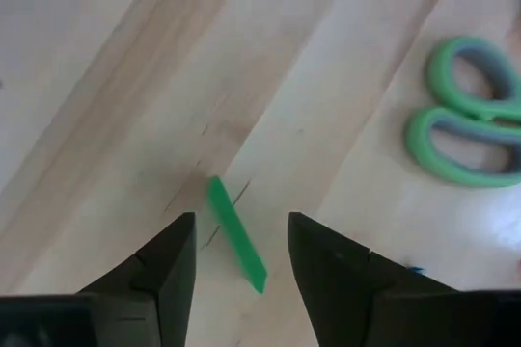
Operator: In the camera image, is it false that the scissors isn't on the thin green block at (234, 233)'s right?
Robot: Yes
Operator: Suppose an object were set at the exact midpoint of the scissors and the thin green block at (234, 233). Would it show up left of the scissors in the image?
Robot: Yes
